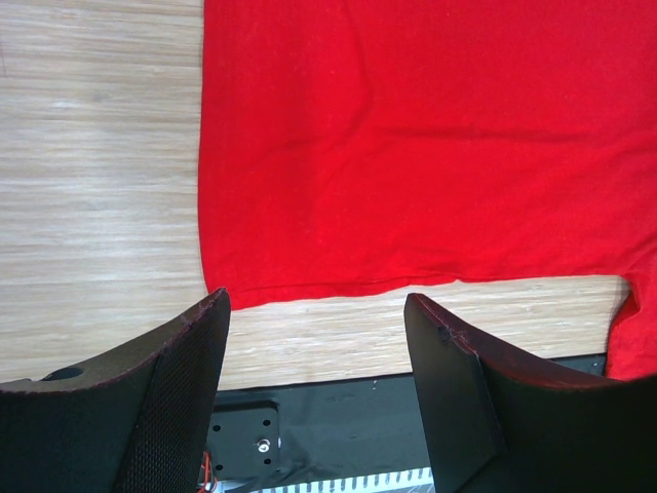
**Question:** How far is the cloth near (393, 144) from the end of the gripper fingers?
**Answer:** 18 cm

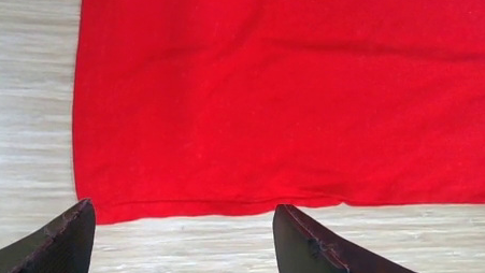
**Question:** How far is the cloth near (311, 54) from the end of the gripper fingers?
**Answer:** 19 cm

